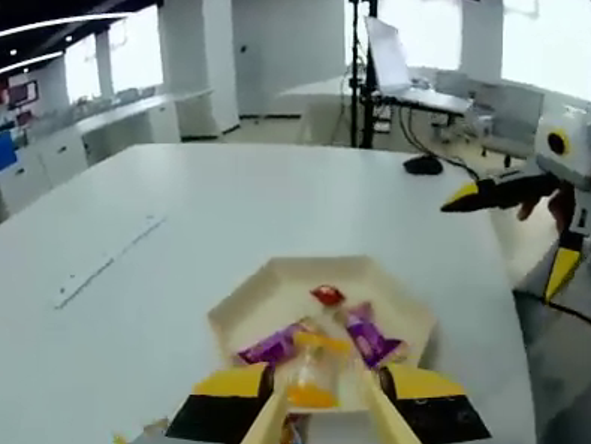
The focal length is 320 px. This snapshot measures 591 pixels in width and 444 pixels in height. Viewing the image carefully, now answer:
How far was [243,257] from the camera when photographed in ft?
1.44

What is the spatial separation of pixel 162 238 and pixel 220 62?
166.15 inches

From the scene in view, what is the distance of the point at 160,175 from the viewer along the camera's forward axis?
2.565 feet

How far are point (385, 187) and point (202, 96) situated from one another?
12.616 feet

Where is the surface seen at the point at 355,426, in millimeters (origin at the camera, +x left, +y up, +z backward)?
(-45, -166, -214)

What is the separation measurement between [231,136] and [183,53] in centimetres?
143.3

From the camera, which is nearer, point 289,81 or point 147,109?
point 147,109

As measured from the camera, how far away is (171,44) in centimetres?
374.5

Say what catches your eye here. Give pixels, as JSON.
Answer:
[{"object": "orange-and-clear wrapped candy", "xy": [313, 378]}]

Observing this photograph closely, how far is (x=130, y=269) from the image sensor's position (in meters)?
0.43

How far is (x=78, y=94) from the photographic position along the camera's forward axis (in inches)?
184.78

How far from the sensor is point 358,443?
0.20 meters

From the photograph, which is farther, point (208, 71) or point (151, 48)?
point (151, 48)

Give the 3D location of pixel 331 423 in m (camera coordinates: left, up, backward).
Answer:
(-0.026, -0.164, -0.219)

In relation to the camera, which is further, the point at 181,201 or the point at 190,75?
the point at 190,75

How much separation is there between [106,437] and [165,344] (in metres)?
0.13

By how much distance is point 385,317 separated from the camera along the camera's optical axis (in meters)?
0.31

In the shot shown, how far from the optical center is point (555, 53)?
9.418ft
